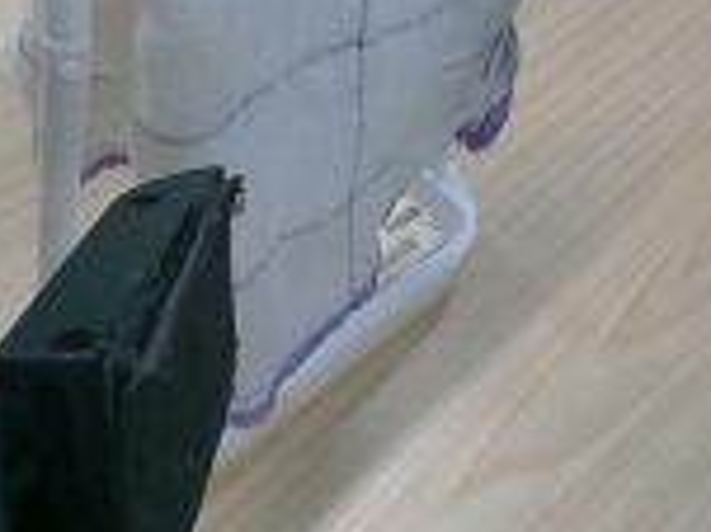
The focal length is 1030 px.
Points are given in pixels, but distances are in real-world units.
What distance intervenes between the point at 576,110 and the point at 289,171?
0.26 meters

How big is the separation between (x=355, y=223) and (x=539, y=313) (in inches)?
5.50

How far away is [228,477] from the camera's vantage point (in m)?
0.30

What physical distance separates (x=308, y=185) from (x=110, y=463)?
14.4 centimetres

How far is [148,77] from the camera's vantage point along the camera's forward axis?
6.50 inches

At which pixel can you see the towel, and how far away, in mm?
(341,25), 188 mm

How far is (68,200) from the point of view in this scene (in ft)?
0.63

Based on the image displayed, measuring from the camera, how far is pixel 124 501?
0.07 m

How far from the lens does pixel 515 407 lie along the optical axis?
0.34 metres

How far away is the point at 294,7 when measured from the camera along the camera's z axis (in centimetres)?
17.5

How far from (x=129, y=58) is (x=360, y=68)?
0.05m

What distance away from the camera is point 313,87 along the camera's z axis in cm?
19.4

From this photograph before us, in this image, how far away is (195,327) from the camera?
87 millimetres

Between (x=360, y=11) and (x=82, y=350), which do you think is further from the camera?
(x=360, y=11)

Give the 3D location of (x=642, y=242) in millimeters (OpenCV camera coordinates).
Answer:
(112, -10, 391)

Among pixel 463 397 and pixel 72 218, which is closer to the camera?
pixel 72 218

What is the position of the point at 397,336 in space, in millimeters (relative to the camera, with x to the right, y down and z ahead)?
(15, 23, 342)

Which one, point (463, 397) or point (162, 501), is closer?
point (162, 501)
